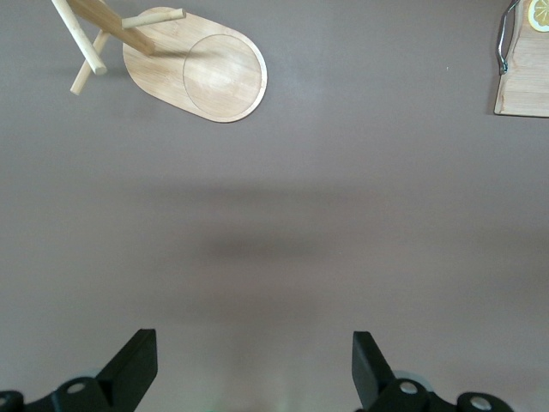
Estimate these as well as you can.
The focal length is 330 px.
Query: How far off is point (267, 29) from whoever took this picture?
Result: 19.5 inches
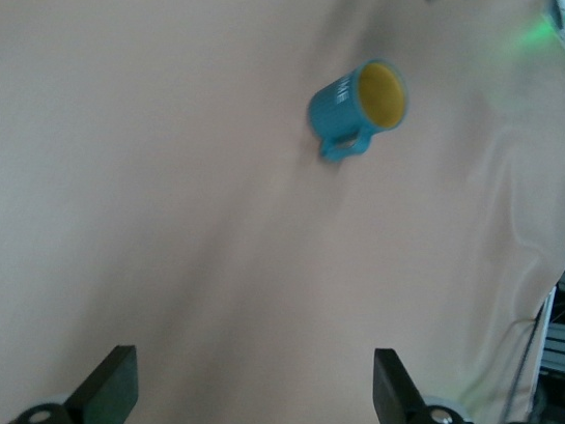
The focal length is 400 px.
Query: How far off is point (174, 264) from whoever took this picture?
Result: 16.2 inches
